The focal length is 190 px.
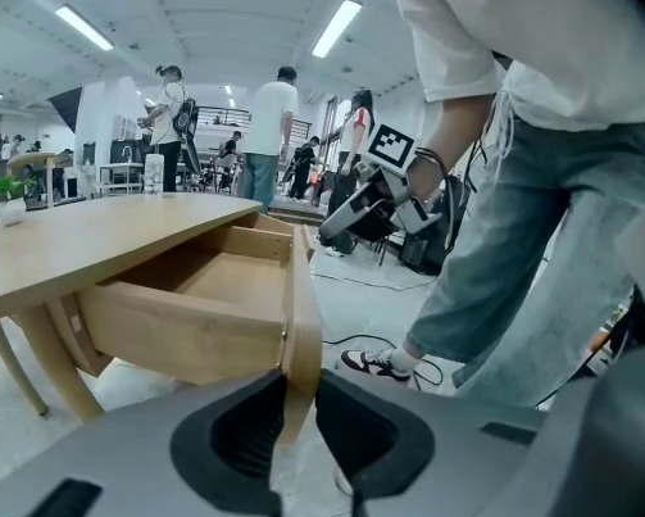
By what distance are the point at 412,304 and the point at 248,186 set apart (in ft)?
5.92

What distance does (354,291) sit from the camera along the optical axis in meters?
1.29

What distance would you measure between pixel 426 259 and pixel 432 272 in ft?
0.73

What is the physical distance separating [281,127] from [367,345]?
1.87 meters

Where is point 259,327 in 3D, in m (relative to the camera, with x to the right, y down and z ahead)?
(-0.040, 0.044, 0.115)

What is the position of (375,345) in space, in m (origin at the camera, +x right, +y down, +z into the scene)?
(0.240, 0.383, 0.803)

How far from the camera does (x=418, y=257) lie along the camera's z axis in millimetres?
2216

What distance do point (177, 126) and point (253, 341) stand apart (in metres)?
2.42

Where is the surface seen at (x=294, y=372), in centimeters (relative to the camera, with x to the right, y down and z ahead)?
(-1.5, 6.3, 9.6)

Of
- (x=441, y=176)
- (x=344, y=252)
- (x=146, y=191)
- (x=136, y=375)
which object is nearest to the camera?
(x=441, y=176)

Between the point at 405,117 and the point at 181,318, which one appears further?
the point at 405,117

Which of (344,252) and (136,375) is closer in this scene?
(136,375)

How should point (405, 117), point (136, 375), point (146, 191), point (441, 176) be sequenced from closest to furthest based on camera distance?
point (441, 176)
point (136, 375)
point (146, 191)
point (405, 117)

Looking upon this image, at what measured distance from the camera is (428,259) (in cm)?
222.5

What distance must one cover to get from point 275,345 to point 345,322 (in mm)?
860

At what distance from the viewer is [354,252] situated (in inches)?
92.60

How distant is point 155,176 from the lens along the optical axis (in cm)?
52.4

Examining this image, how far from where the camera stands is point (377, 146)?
0.26m

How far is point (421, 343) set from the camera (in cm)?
51.8

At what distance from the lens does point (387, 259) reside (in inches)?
95.12

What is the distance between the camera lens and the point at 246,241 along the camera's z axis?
1.490 feet

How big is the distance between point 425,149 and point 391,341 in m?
0.83

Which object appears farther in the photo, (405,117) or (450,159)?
(405,117)
